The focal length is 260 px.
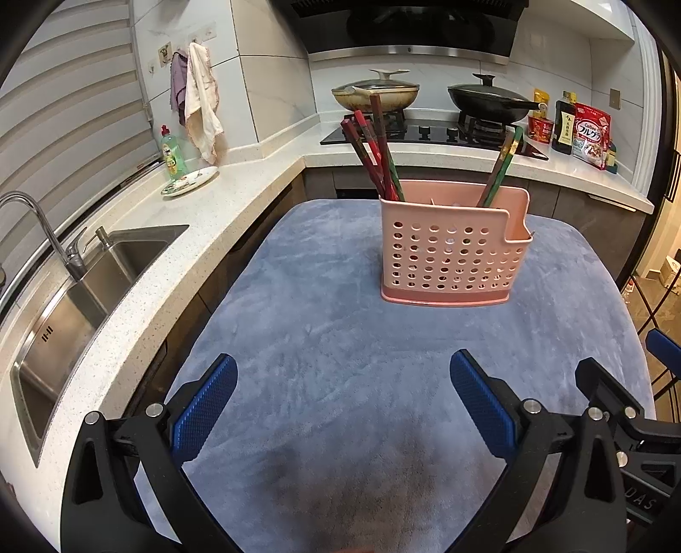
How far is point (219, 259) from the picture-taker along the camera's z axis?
42.1 cm

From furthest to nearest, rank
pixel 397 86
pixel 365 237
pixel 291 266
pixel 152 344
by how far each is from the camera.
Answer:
pixel 397 86
pixel 365 237
pixel 291 266
pixel 152 344

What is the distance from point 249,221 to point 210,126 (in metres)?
0.428

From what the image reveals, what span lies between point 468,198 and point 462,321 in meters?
0.154

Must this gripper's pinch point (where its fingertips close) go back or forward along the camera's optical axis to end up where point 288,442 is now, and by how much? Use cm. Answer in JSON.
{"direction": "forward", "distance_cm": 8.8}

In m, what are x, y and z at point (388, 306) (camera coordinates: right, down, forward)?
(0.061, 0.040, 0.335)

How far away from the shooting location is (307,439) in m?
0.220

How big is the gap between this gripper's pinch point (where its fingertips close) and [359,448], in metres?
0.152

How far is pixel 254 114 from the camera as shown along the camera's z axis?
25.72 inches

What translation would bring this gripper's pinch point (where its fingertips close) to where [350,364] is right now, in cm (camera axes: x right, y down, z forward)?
(1.1, 6.3, 14.9)

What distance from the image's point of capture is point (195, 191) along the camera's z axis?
0.624 metres

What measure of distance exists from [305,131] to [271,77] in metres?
0.315

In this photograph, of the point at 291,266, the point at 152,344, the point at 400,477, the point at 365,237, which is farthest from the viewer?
the point at 365,237

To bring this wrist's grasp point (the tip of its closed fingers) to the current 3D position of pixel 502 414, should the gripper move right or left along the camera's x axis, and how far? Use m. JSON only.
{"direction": "right", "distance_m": 0.052}

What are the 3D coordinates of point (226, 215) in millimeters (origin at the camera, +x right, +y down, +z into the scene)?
(-224, -118, 467)

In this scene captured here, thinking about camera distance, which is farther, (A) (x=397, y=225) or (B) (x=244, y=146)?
(B) (x=244, y=146)

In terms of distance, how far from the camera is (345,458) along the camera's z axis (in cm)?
20.3

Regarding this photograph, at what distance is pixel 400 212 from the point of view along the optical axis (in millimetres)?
250

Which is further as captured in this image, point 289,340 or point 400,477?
point 289,340

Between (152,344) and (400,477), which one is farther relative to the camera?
(152,344)

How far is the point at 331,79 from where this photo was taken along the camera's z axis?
97.8 centimetres

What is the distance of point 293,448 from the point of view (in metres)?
0.213

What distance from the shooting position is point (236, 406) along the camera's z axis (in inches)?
9.78

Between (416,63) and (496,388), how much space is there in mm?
1270

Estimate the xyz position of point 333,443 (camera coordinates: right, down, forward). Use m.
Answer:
(-0.008, 0.161, 0.216)

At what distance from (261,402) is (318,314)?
0.133 metres

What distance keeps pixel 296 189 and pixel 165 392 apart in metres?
0.599
